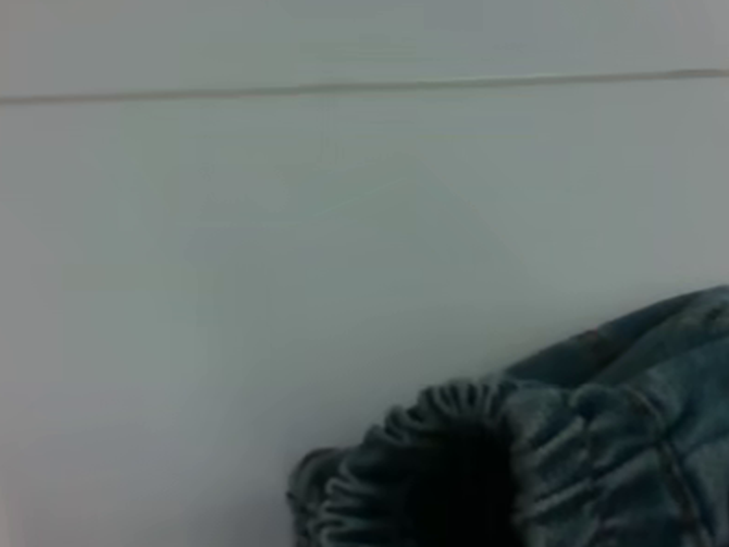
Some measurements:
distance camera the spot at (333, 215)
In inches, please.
13.4 in
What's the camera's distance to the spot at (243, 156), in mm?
348 mm
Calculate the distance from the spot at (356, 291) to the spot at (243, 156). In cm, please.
6.2 cm
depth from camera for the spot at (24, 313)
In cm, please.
28.1 cm
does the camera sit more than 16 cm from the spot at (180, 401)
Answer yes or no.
yes
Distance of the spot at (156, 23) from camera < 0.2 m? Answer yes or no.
no
